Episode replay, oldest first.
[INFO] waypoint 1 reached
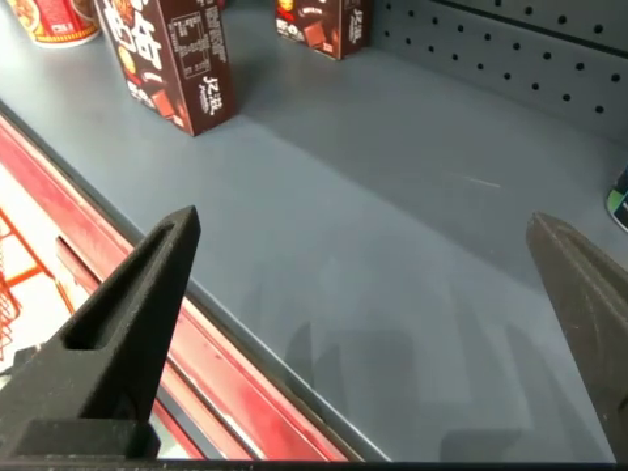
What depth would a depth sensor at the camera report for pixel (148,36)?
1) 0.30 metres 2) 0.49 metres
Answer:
1
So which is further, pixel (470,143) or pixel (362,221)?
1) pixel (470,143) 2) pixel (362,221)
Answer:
1
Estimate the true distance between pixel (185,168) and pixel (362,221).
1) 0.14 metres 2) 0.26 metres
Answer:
1
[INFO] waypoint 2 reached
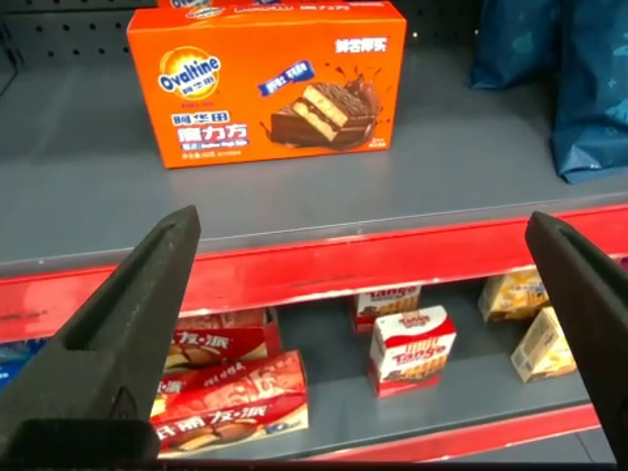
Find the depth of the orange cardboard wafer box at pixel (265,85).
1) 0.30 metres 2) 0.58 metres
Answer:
1
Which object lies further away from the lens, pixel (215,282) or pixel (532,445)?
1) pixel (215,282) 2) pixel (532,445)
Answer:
2
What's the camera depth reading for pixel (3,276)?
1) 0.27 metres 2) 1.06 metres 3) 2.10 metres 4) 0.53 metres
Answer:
1
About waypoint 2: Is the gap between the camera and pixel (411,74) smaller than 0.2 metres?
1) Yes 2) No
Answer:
2
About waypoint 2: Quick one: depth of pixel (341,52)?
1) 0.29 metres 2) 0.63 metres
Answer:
1
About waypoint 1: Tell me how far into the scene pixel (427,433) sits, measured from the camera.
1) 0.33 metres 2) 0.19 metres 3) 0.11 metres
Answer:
2
